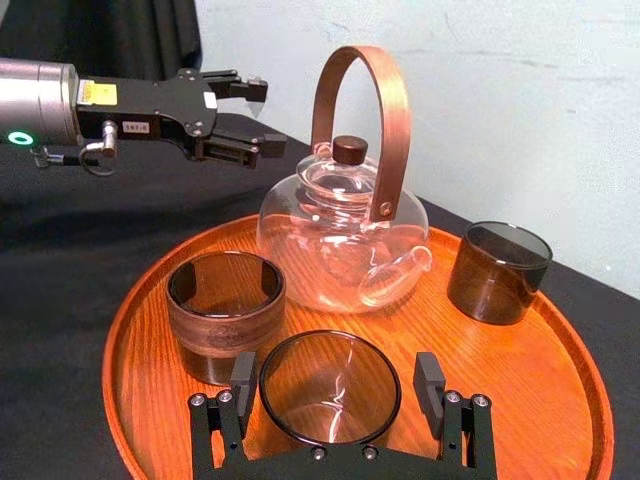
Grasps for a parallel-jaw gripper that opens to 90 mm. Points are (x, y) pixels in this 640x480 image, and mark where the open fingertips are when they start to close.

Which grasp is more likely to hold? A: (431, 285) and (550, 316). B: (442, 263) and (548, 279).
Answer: B

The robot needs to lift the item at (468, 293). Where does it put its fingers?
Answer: [[444, 254], [553, 291]]

